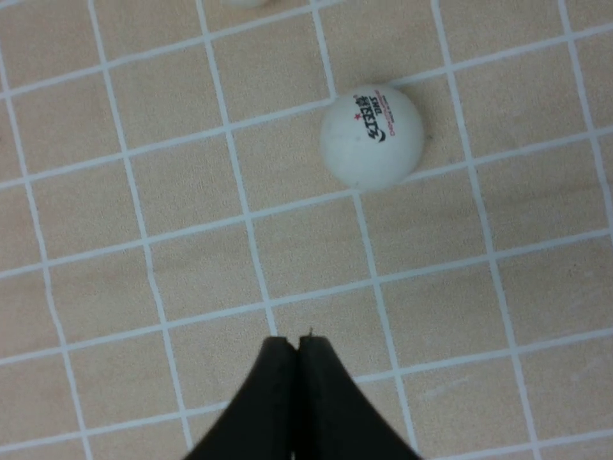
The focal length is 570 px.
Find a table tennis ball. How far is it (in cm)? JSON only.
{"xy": [371, 123], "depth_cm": 20.4}
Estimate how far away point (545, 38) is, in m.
0.232
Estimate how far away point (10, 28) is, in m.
0.260
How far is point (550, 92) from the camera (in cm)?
23.2
